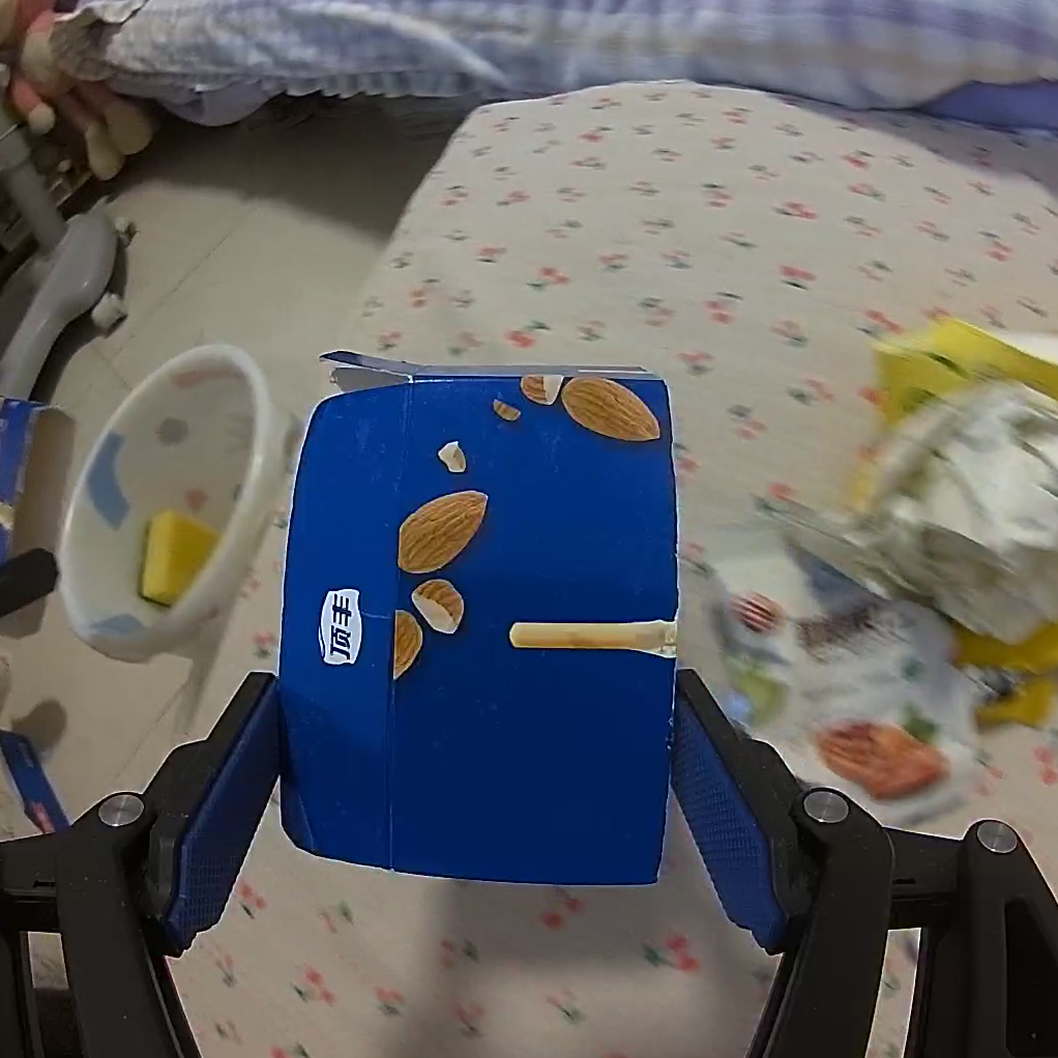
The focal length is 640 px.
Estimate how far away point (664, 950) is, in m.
0.160
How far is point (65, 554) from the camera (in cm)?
33.9
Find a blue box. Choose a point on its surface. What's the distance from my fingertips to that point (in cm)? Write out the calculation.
Where the fingertips would meet: pixel (480, 694), depth ≈ 12.9 cm
Blue box: pixel (496, 763), depth ≈ 10.3 cm
Ahead = object depth - fingertip depth = 10.3 - 12.9 = -2.6 cm
Right of the fingertips ≈ 0.2 cm
Down from the fingertips ≈ 0.5 cm
Distance = √(ahead² + right² + down²) = √((-2.6)² + 0.2² + 0.5²) = 2.7 cm
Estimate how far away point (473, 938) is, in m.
0.178
